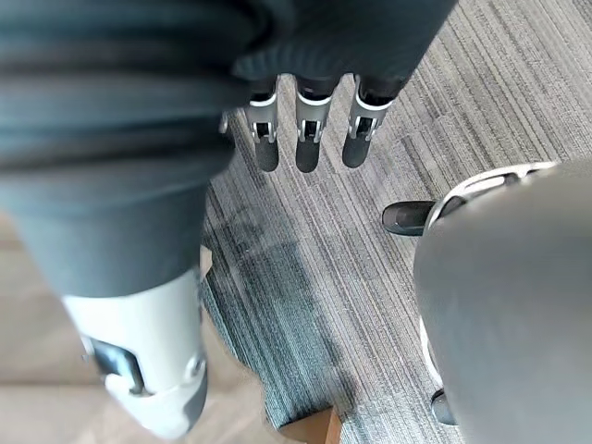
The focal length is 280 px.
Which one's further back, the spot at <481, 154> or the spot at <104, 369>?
the spot at <481, 154>
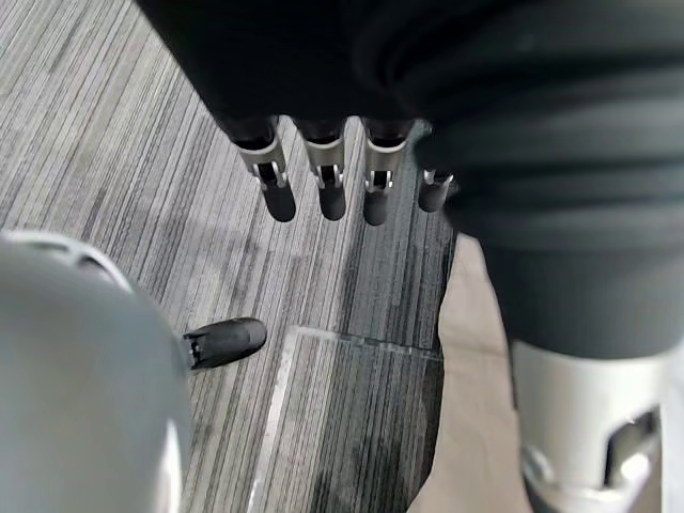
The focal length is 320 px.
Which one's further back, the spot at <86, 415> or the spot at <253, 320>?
the spot at <253, 320>
